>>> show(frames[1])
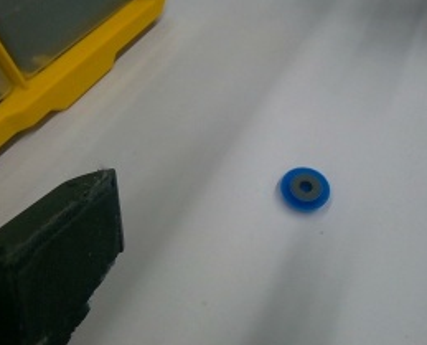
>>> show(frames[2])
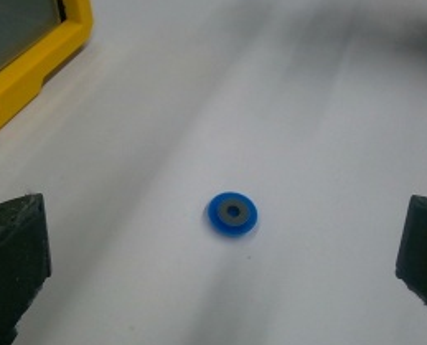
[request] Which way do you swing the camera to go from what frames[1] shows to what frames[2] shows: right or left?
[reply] right
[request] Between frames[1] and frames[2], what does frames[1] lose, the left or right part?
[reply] right
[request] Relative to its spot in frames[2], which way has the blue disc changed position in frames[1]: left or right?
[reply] right
